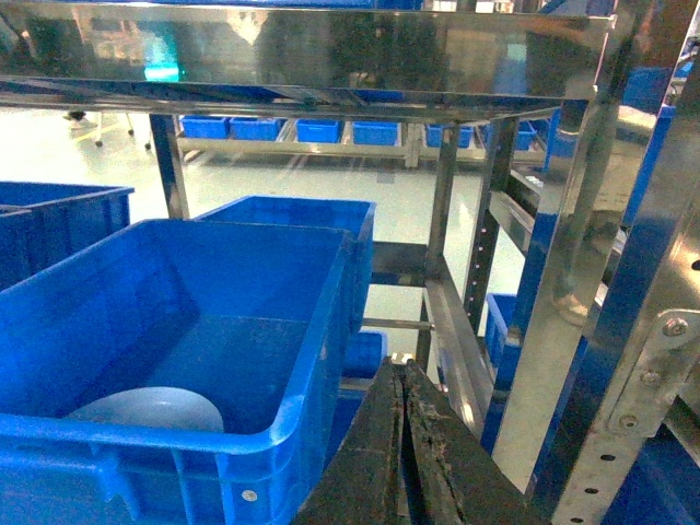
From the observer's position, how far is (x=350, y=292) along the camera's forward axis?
62.8 centimetres

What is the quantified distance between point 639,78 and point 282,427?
0.892 ft

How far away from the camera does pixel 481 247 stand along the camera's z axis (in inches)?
40.97

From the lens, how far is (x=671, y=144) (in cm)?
28.5

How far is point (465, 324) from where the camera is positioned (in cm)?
74.8

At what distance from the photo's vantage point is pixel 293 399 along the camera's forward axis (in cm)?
29.1

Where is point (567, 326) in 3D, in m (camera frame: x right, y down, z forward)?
(0.142, 0.037, 0.296)

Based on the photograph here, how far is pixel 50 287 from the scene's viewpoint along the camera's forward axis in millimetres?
482

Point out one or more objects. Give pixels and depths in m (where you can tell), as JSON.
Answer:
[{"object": "blue tray", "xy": [246, 366], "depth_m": 0.610}, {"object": "steel shelf", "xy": [305, 56]}]

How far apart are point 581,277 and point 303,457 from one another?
9.21 inches

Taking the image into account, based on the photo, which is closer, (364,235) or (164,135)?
(364,235)

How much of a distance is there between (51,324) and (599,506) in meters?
0.61

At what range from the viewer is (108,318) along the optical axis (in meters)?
0.58

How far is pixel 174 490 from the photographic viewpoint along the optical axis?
275 mm

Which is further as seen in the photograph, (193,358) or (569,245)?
(193,358)

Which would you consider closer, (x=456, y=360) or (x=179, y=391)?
(x=179, y=391)

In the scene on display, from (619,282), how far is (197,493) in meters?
0.34

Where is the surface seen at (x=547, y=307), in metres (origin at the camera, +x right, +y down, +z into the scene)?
(0.125, 0.024, 0.289)
